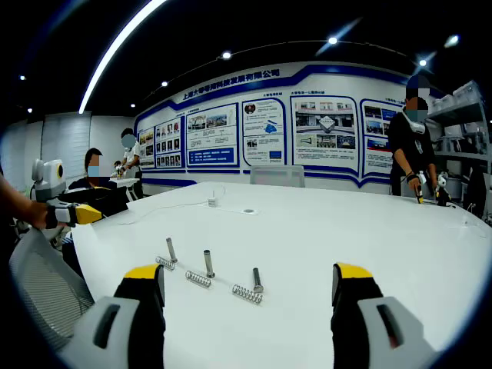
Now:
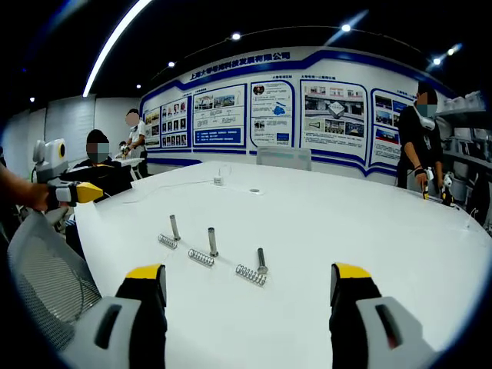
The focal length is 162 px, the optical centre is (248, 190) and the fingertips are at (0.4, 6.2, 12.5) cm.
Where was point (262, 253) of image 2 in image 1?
[257, 272]
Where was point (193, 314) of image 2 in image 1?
[192, 332]
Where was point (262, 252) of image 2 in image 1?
[257, 272]
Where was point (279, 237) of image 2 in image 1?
[274, 256]
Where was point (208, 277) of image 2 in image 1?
[206, 298]
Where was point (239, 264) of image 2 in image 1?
[235, 284]
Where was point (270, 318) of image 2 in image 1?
[267, 333]
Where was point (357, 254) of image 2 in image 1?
[356, 260]
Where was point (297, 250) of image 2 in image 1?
[291, 268]
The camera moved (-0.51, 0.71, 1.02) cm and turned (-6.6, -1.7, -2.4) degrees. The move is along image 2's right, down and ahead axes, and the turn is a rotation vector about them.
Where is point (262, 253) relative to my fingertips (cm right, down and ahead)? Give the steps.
Same point in image 1: (257, 272)
Lens distortion: small
Corrected for the turn = (257, 272) rotated by (6.6, 1.7, 2.4) degrees = (258, 250)
Parallax in x = 258 − 262 = -4 px, too small to triangulate
Depth ≈ 27.4 cm
Right of the camera ≈ 2.4 cm
Down from the camera ≈ 11.2 cm
From the fingertips = (right, down, depth) − fingertips = (2.4, 11.2, 27.4) − (0.4, 6.2, 12.5) = (2.0, 5.0, 14.9) cm
Would the fingertips close on that exact spot? no
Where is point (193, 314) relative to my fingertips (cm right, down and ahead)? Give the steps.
Same point in image 1: (192, 332)
Lens distortion: too large to triangulate
Depth ≈ 15.6 cm
Right of the camera ≈ -7.2 cm
Down from the camera ≈ 16.2 cm
From the fingertips = (right, down, depth) − fingertips = (-7.2, 16.2, 15.6) − (0.4, 6.2, 12.5) = (-7.6, 10.0, 3.1) cm
Would the fingertips close on that exact spot? no
